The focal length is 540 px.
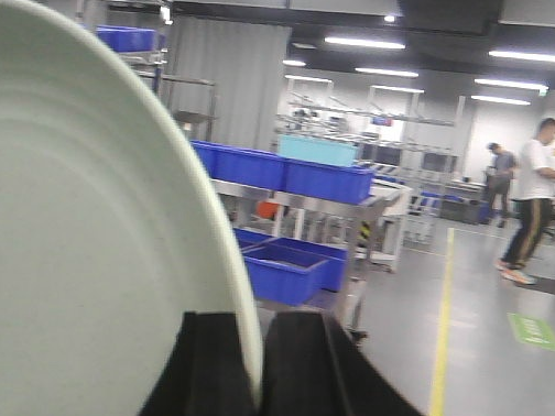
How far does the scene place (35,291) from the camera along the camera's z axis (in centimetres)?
16.1

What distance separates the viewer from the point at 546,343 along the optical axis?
128.01 inches

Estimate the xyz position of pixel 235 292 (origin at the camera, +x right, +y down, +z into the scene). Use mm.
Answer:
(-9, 18, 117)

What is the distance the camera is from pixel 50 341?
158 mm

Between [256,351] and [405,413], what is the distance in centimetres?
2.9

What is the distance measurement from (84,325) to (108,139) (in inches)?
2.09

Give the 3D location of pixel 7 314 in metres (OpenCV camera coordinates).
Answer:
(-0.083, 0.033, 0.166)

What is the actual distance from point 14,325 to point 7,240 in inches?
1.03

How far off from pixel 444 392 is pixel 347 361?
8.505 feet

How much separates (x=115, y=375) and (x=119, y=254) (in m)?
0.033

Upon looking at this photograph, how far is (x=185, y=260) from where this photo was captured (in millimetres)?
140

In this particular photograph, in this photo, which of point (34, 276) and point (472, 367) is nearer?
point (34, 276)

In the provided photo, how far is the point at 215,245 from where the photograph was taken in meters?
0.131

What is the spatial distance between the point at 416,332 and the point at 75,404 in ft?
10.414

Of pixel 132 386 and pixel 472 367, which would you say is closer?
pixel 132 386

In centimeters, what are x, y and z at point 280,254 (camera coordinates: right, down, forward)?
(1.3, 22.4, 262.3)

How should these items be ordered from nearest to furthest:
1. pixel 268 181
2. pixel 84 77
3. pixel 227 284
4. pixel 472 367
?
pixel 227 284
pixel 84 77
pixel 268 181
pixel 472 367

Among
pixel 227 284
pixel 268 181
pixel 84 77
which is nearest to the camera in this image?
pixel 227 284

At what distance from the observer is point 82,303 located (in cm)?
15.4

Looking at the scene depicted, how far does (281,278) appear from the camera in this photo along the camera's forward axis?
218.2cm

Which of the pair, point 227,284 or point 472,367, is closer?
point 227,284

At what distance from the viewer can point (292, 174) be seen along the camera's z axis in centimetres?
226.9

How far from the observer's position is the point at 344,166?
228.5 cm
